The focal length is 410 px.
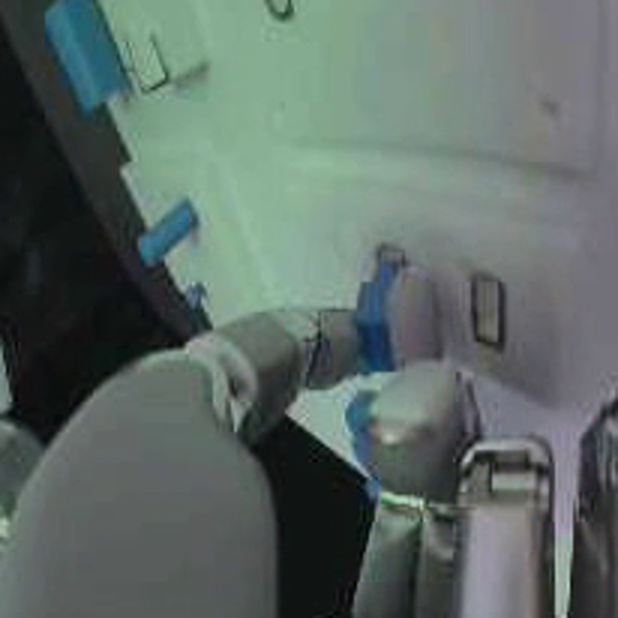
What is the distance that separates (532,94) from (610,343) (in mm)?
56

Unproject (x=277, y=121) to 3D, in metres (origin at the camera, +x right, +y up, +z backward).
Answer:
(-0.012, 0.058, -0.154)

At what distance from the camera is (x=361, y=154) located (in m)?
0.132

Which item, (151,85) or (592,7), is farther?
(151,85)

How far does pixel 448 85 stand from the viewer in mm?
92

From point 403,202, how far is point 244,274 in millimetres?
144

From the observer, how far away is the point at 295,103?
139mm

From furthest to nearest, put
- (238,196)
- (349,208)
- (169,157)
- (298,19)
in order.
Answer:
1. (169,157)
2. (238,196)
3. (349,208)
4. (298,19)

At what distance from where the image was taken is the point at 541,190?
89 millimetres

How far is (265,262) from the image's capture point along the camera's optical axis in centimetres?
22.4

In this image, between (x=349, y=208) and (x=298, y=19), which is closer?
(x=298, y=19)

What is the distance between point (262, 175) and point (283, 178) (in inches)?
0.67

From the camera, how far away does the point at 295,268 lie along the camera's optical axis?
203 mm

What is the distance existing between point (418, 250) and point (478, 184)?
32 mm

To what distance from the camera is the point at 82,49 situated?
214 millimetres

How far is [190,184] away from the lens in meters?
0.248

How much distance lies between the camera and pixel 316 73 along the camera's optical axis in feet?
0.405

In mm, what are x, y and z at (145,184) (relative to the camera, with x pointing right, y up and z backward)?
(-129, 82, -311)

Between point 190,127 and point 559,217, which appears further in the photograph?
point 190,127

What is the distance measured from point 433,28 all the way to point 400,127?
0.026 metres

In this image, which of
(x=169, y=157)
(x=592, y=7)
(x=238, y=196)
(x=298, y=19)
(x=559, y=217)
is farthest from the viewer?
(x=169, y=157)

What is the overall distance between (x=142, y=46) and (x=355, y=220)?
0.119 m

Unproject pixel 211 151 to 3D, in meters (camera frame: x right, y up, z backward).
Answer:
(-0.051, 0.067, -0.211)
